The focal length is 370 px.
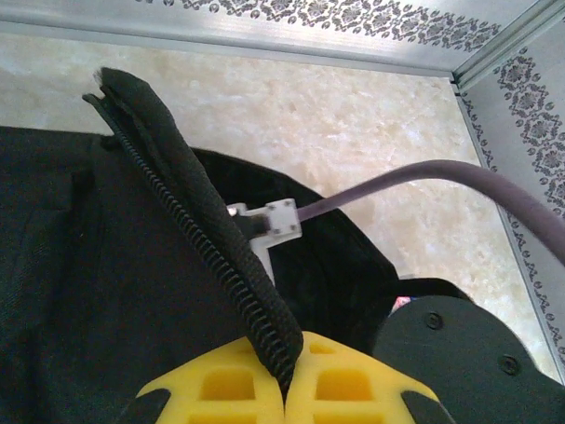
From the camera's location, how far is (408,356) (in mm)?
119

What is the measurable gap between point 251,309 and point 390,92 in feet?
2.107

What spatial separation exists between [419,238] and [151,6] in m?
0.494

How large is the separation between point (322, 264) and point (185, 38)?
0.384 meters

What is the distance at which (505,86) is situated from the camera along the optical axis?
71.1cm

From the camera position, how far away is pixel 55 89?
421mm

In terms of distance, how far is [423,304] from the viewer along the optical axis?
0.130 metres

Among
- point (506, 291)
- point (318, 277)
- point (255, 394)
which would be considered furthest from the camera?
point (506, 291)

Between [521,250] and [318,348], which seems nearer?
[318,348]

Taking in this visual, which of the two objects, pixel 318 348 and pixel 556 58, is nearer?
pixel 318 348

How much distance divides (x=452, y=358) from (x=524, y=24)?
75.7 cm

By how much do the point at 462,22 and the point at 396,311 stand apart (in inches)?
26.76

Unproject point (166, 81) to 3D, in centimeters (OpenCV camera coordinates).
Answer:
(-15.2, -17.1, 48.0)

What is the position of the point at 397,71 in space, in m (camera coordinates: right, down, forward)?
(0.214, -0.261, 0.680)

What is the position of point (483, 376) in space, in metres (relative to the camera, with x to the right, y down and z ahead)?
(0.065, 0.053, 0.116)

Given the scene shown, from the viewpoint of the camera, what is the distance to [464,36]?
0.672 m

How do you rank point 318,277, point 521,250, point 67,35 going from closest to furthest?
point 318,277 → point 67,35 → point 521,250

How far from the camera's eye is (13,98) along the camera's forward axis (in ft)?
1.313

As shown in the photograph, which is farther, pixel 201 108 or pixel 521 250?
pixel 521 250

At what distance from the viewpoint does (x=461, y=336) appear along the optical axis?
123 mm

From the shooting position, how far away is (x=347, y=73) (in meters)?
0.617

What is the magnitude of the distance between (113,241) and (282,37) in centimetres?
41.7

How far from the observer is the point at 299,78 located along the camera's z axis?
572 millimetres
